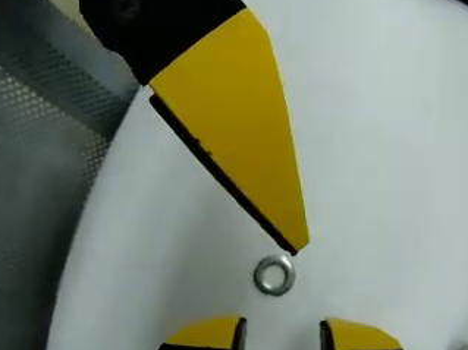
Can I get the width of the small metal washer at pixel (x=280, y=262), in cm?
2.0 cm
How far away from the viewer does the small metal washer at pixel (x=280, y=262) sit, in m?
0.146 m
